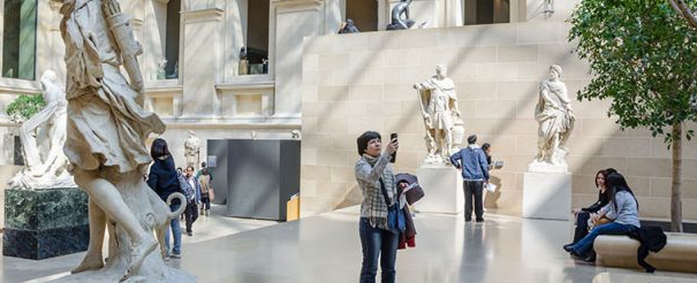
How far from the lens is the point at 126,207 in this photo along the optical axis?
4157mm

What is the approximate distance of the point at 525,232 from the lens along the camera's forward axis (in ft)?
33.5

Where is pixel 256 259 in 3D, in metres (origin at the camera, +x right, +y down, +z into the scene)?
(-1.15, 1.48, 7.69)

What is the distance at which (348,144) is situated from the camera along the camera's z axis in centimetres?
1586

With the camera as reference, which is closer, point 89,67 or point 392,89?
point 89,67

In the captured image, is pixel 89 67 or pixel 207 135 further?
pixel 207 135

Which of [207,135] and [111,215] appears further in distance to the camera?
[207,135]

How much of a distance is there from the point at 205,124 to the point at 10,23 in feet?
28.6

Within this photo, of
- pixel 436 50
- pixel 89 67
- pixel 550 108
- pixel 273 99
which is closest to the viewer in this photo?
pixel 89 67

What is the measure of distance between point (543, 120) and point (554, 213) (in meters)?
1.87

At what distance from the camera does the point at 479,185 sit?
442 inches

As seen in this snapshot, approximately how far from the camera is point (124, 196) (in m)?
4.36

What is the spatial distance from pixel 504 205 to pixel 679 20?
6736mm

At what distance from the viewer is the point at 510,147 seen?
13933 mm

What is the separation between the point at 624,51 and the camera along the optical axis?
331 inches

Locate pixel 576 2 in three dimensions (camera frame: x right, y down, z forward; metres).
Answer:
(5.99, -3.64, 15.93)

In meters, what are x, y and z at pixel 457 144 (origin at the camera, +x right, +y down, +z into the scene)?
(2.46, 0.06, 13.71)

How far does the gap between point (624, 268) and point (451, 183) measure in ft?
18.5

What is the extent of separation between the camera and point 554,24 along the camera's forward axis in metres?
13.7

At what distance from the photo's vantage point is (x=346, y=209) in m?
13.4

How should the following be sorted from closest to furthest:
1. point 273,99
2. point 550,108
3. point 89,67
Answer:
point 89,67, point 550,108, point 273,99

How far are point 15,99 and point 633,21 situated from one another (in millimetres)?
21275

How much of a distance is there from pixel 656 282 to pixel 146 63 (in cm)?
2298
